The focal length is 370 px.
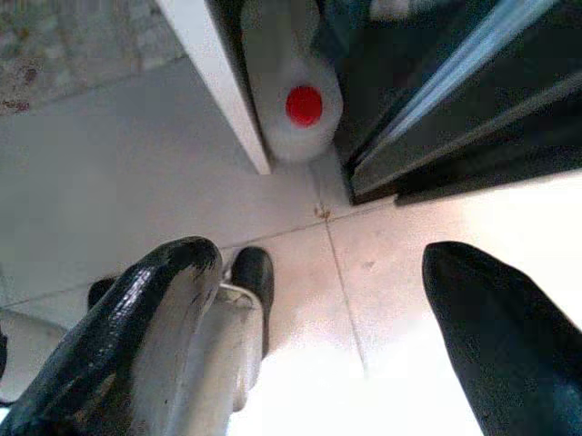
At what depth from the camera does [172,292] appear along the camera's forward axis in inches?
2.91

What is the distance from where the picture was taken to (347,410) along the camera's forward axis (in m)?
0.619

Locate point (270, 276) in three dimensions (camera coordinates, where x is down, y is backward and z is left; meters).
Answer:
(0.102, -0.604, 0.035)

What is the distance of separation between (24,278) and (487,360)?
2.570 ft

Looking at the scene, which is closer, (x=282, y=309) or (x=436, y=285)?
(x=436, y=285)

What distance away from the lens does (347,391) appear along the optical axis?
24.40 inches

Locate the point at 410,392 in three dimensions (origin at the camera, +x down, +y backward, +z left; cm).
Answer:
(30.1, -61.5, -20.0)

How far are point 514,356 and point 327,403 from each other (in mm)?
629

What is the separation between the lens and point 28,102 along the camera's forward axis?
66.4 centimetres

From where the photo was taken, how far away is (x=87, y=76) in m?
0.657

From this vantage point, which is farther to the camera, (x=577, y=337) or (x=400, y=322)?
(x=400, y=322)

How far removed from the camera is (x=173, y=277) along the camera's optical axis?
0.075m

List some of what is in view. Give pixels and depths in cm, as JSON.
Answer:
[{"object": "red cap", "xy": [304, 107], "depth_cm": 43.9}]

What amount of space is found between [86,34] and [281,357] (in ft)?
2.198

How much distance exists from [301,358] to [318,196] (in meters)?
0.278

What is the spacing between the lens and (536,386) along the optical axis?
2.43 inches

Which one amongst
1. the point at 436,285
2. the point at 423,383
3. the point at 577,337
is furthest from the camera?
the point at 423,383

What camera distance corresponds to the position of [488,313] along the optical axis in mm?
74
